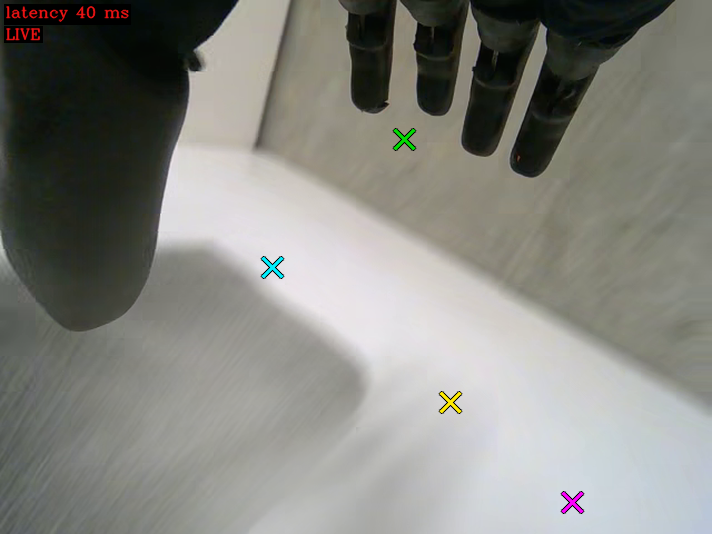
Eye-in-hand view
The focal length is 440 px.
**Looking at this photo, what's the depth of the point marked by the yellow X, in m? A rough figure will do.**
0.39 m

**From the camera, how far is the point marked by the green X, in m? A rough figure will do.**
0.71 m

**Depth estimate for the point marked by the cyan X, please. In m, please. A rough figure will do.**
0.50 m

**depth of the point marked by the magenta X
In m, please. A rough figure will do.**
0.32 m

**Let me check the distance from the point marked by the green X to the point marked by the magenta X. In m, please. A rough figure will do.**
0.54 m

